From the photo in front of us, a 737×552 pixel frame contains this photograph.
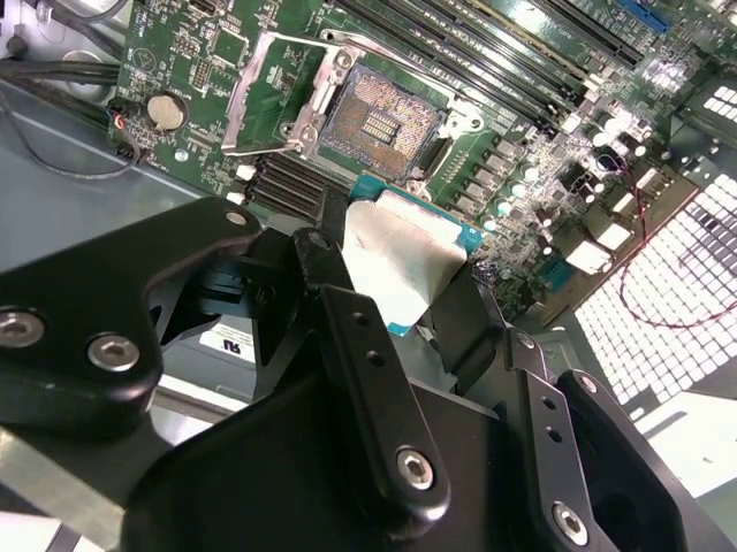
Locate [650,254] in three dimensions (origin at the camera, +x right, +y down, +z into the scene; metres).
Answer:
(0.162, -0.011, 0.259)

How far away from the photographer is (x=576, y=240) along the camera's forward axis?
0.282 metres

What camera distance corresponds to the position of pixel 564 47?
23.6 cm

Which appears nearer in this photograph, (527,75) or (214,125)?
(527,75)

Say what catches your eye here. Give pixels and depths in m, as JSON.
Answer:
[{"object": "cpu cover", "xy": [267, 97], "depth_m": 0.258}]

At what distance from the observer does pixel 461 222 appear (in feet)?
0.466

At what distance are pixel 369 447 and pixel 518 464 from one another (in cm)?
3.2

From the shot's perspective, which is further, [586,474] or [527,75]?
[527,75]

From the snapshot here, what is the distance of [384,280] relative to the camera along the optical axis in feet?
0.492

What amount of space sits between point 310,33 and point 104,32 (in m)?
0.122

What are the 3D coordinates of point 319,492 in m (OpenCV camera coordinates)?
(-0.006, 0.030, 0.061)

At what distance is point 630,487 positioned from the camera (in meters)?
0.091

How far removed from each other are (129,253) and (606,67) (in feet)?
0.845

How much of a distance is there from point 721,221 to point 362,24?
0.208 m

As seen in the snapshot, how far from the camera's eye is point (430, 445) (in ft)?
0.219

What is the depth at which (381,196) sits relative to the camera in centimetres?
13.5

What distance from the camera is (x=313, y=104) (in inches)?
9.93

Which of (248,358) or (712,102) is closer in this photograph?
(248,358)
